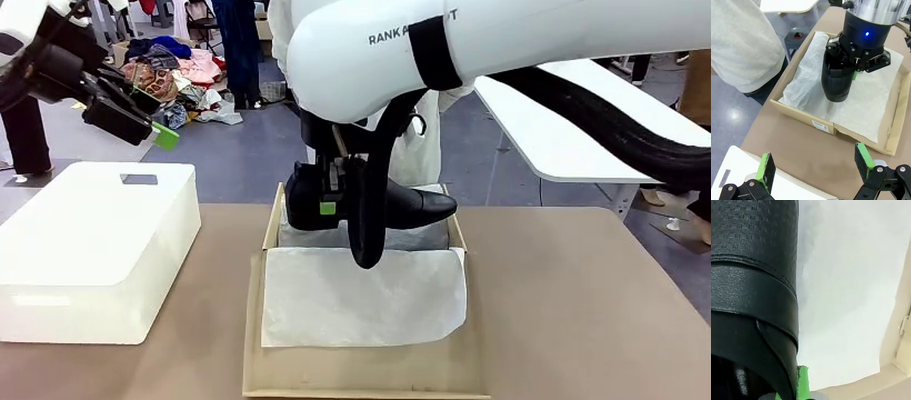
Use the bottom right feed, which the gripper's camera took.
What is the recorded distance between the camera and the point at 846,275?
0.246 meters

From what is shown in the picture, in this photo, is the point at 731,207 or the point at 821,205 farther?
the point at 821,205

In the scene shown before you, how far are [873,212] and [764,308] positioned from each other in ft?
0.636

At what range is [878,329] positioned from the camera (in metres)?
0.313

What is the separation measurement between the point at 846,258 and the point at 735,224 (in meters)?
0.157

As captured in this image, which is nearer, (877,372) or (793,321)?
(793,321)

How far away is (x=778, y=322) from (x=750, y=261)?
30 millimetres

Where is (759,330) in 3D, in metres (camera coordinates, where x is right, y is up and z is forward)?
(-0.021, -0.013, 0.091)

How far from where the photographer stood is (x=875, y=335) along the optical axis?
0.314 metres

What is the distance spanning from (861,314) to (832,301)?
5.6 cm

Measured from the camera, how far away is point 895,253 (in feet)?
0.895

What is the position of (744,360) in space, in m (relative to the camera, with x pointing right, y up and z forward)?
(-0.026, -0.024, 0.084)

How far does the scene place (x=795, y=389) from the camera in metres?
0.106

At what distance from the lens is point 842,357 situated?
29.5 cm

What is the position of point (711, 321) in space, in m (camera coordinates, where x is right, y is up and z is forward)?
(-0.039, -0.008, 0.083)

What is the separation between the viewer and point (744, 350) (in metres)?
0.085

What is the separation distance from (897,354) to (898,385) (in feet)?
0.270

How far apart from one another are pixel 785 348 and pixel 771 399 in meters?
0.030

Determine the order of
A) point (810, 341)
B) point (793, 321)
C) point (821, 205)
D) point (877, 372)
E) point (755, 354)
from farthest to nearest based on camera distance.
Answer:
1. point (877, 372)
2. point (810, 341)
3. point (821, 205)
4. point (793, 321)
5. point (755, 354)

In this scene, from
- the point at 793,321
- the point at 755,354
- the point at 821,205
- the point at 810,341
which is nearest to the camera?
the point at 755,354

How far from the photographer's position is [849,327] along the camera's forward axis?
0.919 ft

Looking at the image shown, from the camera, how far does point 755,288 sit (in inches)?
3.75

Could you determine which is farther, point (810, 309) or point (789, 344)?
point (810, 309)
